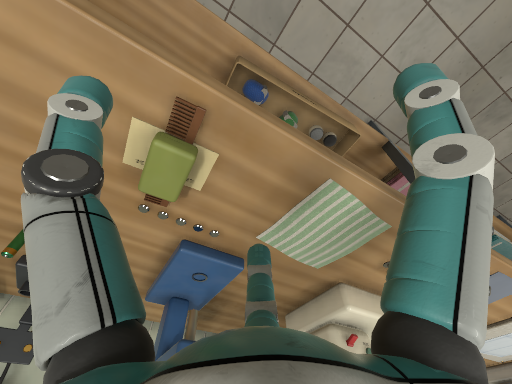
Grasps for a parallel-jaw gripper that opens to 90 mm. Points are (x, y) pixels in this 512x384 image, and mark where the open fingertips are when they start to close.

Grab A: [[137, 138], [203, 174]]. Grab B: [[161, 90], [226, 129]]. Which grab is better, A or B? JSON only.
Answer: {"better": "A", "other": "slips"}

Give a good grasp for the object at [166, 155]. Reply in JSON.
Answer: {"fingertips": [[144, 136], [204, 162]]}

